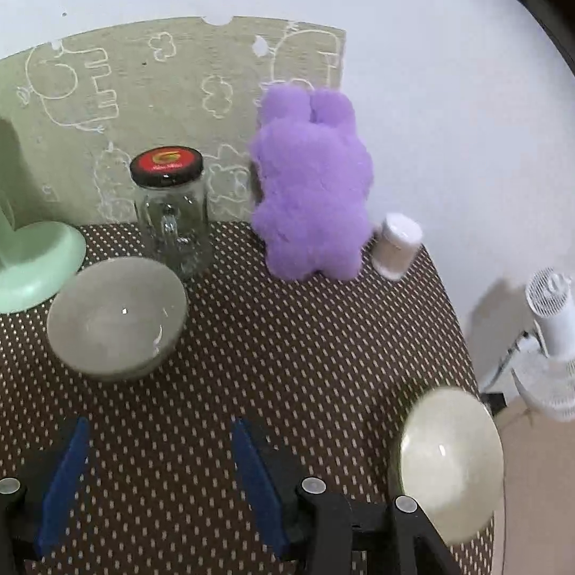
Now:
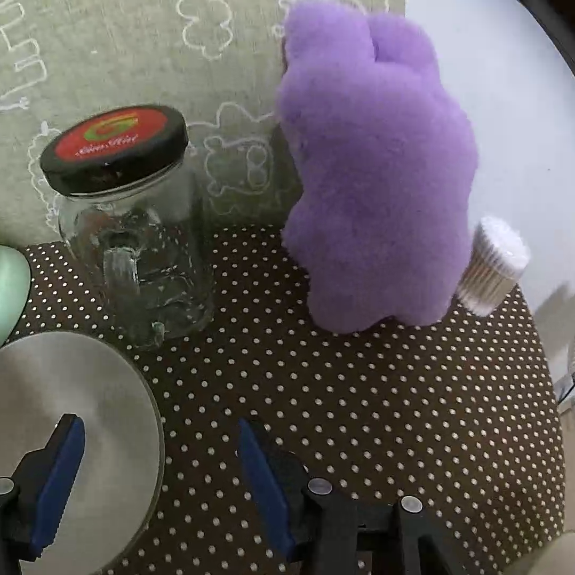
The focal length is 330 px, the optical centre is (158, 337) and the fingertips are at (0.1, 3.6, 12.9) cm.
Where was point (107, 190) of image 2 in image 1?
[163, 188]
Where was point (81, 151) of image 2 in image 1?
[152, 167]
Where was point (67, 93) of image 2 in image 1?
[129, 128]
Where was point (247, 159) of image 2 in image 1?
[235, 179]
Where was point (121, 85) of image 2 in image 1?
[164, 128]
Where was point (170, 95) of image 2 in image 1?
[192, 137]
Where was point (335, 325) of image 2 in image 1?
[282, 275]
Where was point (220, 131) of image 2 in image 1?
[219, 161]
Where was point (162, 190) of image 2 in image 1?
[189, 192]
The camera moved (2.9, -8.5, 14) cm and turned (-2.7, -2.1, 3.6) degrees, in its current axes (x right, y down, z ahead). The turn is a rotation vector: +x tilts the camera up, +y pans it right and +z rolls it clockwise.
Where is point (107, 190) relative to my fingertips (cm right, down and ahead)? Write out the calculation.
In image 1: (163, 188)
Lens distortion: too large to triangulate
Estimated depth ≈ 12.3 cm
Right of the camera ≈ -2.1 cm
Down from the camera ≈ -5.9 cm
From the fingertips = (right, down, depth) − fingertips = (-2.1, -5.9, 12.3) − (0.1, 3.6, 12.9) = (-2.2, -9.5, -0.6) cm
Would the fingertips close on that exact spot? no
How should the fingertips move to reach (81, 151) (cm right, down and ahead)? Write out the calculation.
In image 1: (152, 167)
Lens distortion: too large to triangulate
Estimated depth ≈ 12.3 cm
Right of the camera ≈ -3.3 cm
Down from the camera ≈ -8.0 cm
From the fingertips = (right, down, depth) − fingertips = (-3.3, -8.0, 12.3) − (0.1, 3.6, 12.9) = (-3.4, -11.6, -0.6) cm
Would the fingertips close on that exact spot? no
